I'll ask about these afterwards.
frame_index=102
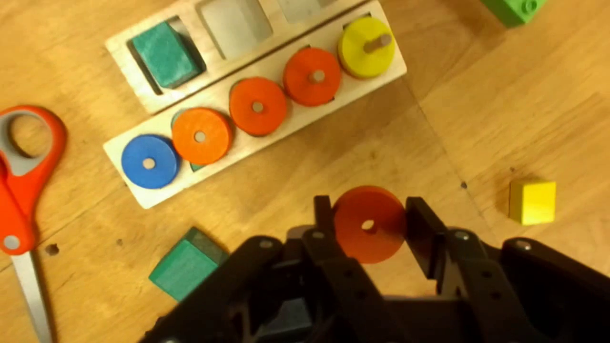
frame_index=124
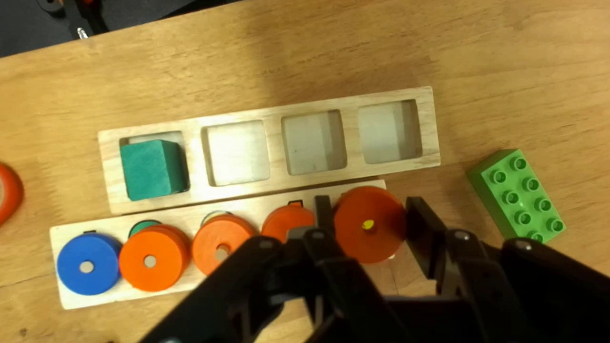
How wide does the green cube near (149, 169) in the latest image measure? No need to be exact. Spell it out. Three centimetres.
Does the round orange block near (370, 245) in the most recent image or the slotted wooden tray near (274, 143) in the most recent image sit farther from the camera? The slotted wooden tray.
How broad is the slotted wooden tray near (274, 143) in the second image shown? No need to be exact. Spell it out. Five centimetres.
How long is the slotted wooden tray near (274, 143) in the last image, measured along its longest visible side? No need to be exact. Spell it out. Twenty-one centimetres.
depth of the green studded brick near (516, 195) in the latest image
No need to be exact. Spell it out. Twenty-two centimetres.
